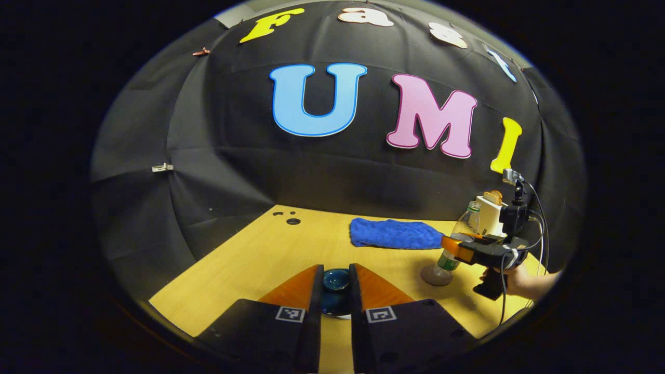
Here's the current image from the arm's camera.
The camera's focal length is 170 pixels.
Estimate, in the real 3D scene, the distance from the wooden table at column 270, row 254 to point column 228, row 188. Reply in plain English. Somewhere around 44.8 cm.
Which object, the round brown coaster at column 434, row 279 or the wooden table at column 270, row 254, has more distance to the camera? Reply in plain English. The wooden table sits farther back.
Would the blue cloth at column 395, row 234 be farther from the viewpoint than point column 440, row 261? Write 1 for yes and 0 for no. 1
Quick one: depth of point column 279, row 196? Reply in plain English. Maybe 68.1 cm.
